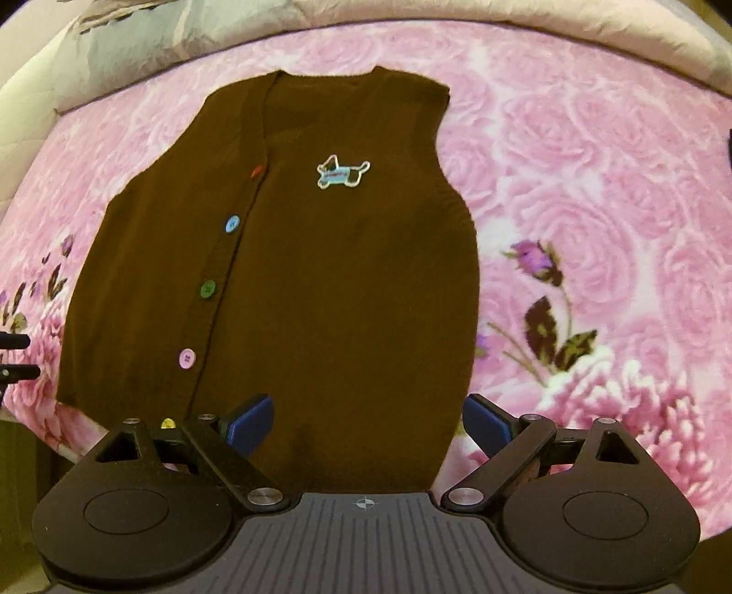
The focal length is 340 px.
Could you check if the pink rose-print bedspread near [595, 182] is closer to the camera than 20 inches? Yep
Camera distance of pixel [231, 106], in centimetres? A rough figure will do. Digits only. 38
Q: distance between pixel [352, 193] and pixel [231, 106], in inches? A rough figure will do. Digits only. 10
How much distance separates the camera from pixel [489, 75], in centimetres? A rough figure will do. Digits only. 36
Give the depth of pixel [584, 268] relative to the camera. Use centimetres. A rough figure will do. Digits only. 25
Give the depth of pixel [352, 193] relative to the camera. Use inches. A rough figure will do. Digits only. 12
